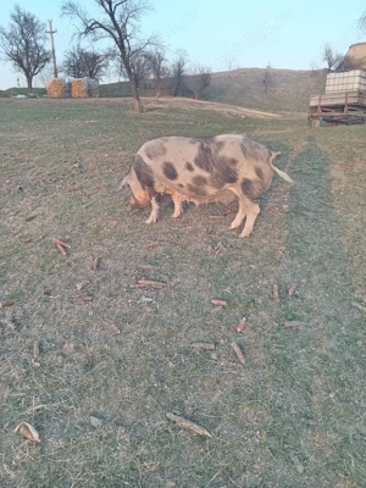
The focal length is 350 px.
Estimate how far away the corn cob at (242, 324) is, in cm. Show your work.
Endpoints: (244, 317), (238, 332)
Real span: about 10.3 cm
Span in pixels = sqrt((244 - 238)^2 + (332 - 317)^2) = 16 px
Depth = focal length * real span / span in pixels = 350 * 10.3 / 16 = 225.3 cm
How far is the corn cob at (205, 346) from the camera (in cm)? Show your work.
Endpoints: (192, 345), (215, 346)
Real span: about 13.6 cm
Span in pixels = sqrt((215 - 192)^2 + (346 - 345)^2) = 23 px
Depth = focal length * real span / span in pixels = 350 * 13.6 / 23 = 207.0 cm
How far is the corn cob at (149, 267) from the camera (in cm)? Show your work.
Endpoints: (138, 266), (159, 268)
Real span: about 14.8 cm
Span in pixels = sqrt((159 - 138)^2 + (268 - 266)^2) = 21 px
Depth = focal length * real span / span in pixels = 350 * 14.8 / 21 = 246.7 cm
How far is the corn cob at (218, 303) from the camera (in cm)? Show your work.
Endpoints: (211, 302), (227, 303)
Real span: about 11.3 cm
Span in pixels = sqrt((227 - 211)^2 + (303 - 302)^2) = 16 px
Depth = focal length * real span / span in pixels = 350 * 11.3 / 16 = 247.2 cm
